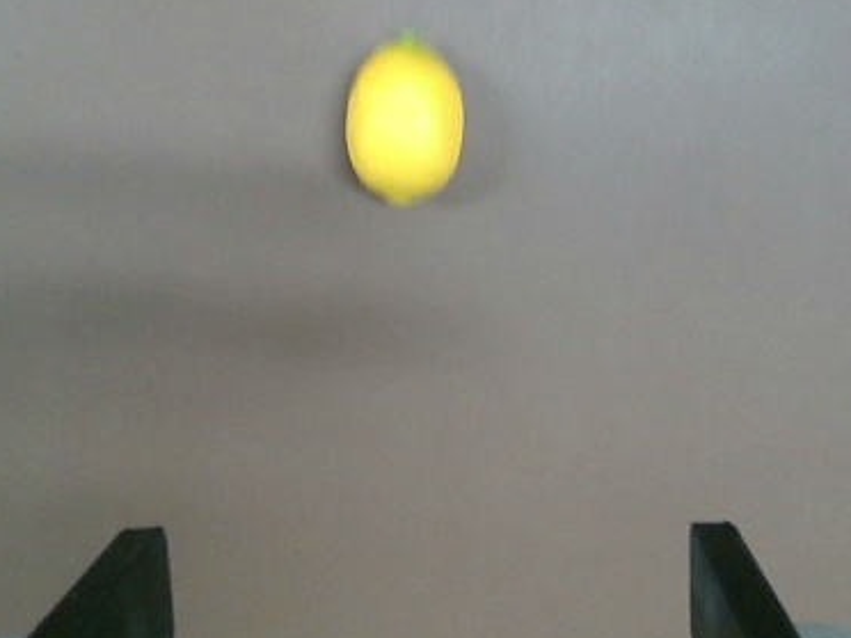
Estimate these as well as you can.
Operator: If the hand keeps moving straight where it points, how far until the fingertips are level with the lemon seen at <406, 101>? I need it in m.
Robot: The lemon seen at <406, 101> is 0.304 meters ahead.
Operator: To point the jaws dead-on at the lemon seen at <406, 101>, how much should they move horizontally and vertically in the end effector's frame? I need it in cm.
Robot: In the gripper's own frame, pointing the fingers straight at the lemon seen at <406, 101> calls for a shift of 3.0 centimeters left and 8.3 centimeters up.
